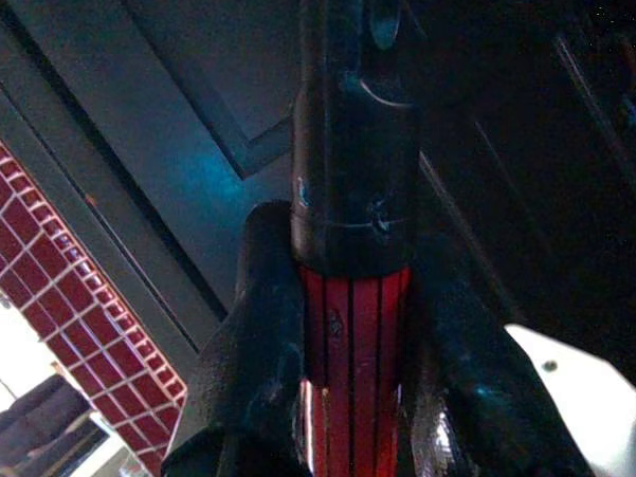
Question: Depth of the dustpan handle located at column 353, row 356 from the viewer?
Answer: 7.5 cm

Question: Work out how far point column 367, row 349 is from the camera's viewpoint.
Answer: 7.4 cm

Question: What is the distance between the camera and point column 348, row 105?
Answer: 6.1 cm

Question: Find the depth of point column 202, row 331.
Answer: 55.9 cm

